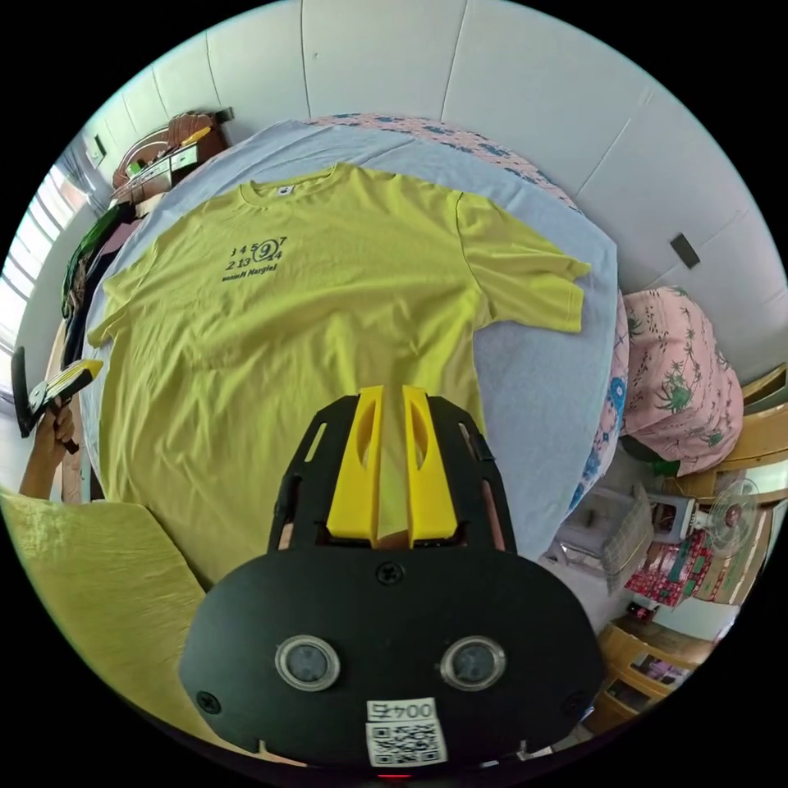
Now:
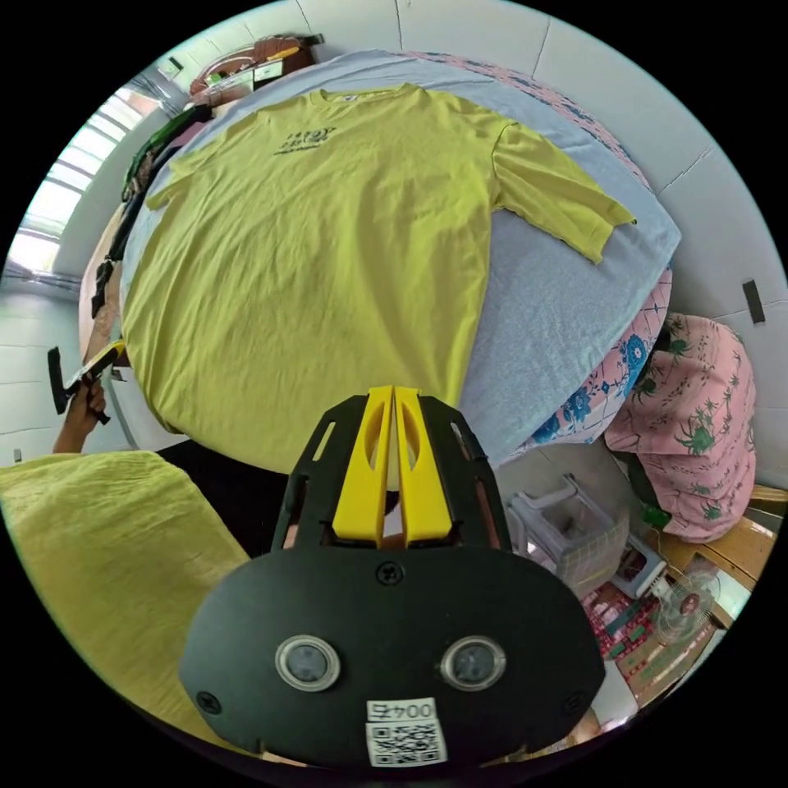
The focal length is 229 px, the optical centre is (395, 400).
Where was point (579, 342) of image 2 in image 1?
[581, 417]
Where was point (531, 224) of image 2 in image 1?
[520, 324]
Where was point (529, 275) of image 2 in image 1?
[530, 378]
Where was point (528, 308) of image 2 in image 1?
[538, 411]
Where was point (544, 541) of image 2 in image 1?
[576, 543]
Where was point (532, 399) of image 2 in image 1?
[561, 483]
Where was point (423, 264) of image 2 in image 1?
hidden
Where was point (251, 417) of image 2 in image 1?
hidden
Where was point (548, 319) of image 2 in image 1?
[555, 412]
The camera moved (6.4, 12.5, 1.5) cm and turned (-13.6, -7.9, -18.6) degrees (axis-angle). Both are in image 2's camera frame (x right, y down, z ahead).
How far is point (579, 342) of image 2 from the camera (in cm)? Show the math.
Same point in image 1: (581, 417)
Lens distortion: too large to triangulate
Depth ≈ 22.5 cm
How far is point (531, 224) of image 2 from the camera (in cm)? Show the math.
Same point in image 1: (520, 324)
Lens distortion: too large to triangulate
Depth ≈ 21.6 cm
